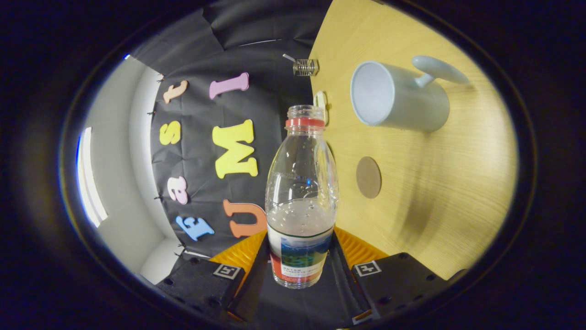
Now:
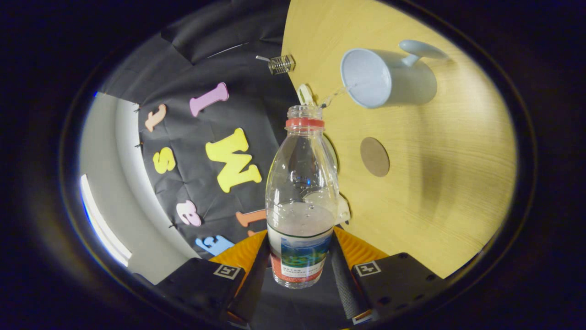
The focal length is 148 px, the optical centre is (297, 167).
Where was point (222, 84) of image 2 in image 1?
[245, 74]
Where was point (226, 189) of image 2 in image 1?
[221, 175]
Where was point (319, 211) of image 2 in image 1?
moved
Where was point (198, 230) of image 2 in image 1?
[182, 208]
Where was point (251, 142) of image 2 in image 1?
[256, 136]
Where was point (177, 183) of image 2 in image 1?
[176, 157]
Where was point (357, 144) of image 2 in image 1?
[355, 161]
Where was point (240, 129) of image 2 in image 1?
[250, 121]
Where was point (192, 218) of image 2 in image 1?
[179, 195]
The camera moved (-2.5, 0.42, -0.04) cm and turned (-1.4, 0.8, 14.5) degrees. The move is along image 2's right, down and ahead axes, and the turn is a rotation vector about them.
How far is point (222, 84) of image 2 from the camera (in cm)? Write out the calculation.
In image 1: (245, 74)
Lens distortion: too large to triangulate
Depth ≈ 71.3 cm
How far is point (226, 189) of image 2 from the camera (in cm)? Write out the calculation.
In image 1: (221, 175)
Lens distortion: too large to triangulate
Depth ≈ 80.7 cm
